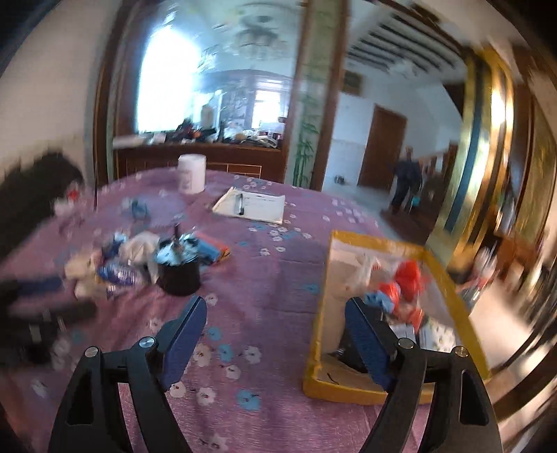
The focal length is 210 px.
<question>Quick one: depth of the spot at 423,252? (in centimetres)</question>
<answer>About 37.2 cm from the camera.</answer>
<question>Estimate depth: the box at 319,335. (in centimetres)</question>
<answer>About 19.0 cm.</answer>
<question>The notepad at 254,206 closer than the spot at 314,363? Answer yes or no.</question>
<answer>no</answer>
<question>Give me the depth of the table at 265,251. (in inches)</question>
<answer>I'd say 15.1 in.</answer>
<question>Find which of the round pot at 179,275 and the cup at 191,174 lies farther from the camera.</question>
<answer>I think the cup.</answer>
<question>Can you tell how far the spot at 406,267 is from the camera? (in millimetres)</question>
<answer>Maybe 293 mm.</answer>
